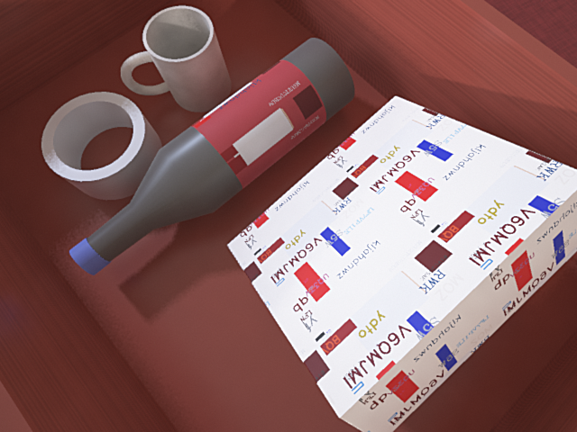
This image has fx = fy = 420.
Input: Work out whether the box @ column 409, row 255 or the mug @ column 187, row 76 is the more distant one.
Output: mug
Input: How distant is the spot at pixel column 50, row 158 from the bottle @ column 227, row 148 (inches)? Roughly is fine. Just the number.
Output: 7
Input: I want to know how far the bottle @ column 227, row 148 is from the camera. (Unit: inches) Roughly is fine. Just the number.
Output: 15
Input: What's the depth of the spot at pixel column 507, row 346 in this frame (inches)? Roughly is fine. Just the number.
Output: 15
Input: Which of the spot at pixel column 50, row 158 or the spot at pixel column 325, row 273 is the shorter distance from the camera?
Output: spot at pixel column 325, row 273
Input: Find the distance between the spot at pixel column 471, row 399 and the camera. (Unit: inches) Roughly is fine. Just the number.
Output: 14
